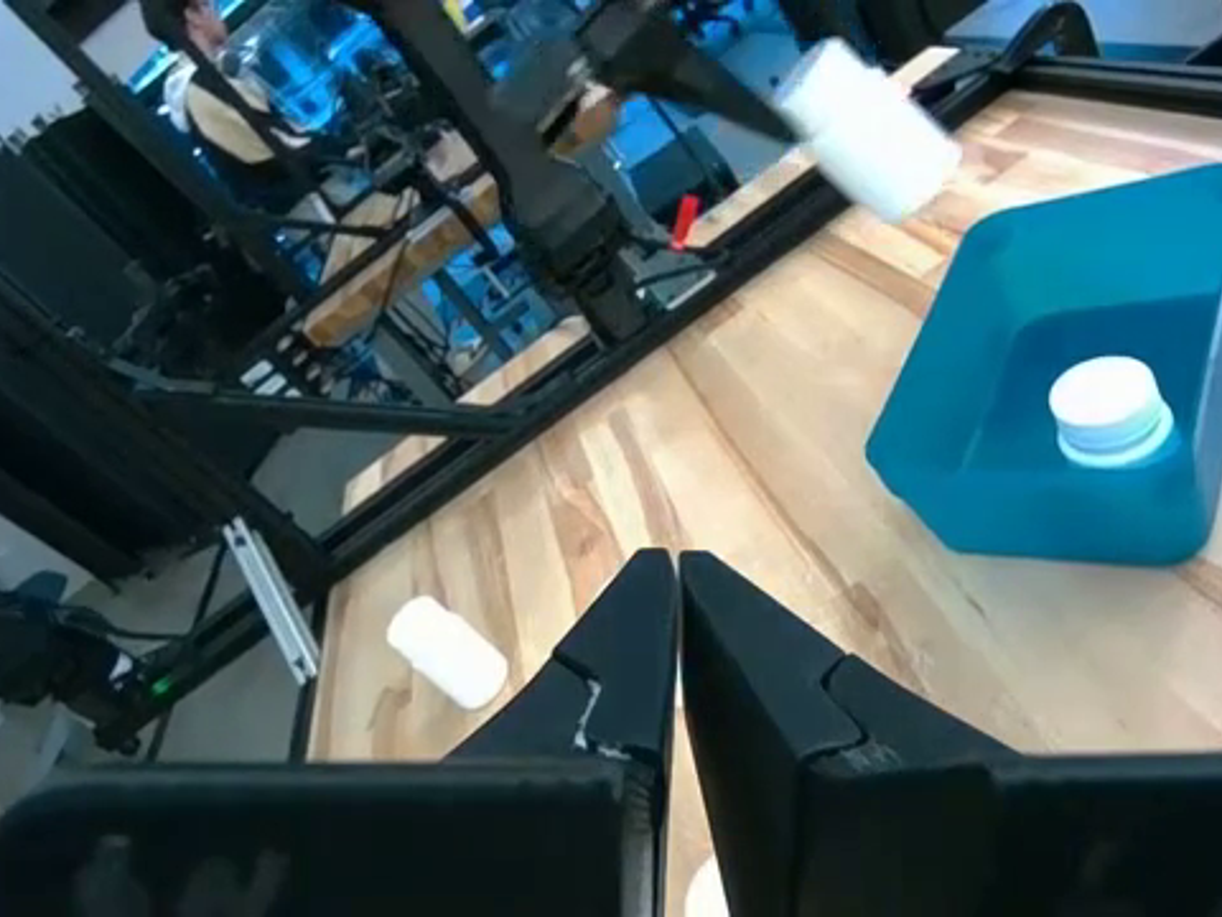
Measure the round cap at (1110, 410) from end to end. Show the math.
True size ≈ 4.1 cm
Edge pixels: (1097, 360), (1124, 464)
Apparent size = sqrt((1124 - 1097)^2 + (464 - 360)^2) = 107 px
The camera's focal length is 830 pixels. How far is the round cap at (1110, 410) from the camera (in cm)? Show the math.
Depth = focal length * true size / apparent size = 830 * 4.1 / 107 = 31.8 cm
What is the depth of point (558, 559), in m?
0.58
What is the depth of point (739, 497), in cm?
51.0
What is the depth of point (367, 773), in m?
0.04
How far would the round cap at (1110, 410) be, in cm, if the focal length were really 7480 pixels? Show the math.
Depth = focal length * true size / apparent size = 7480 * 4.1 / 107 = 286.6 cm
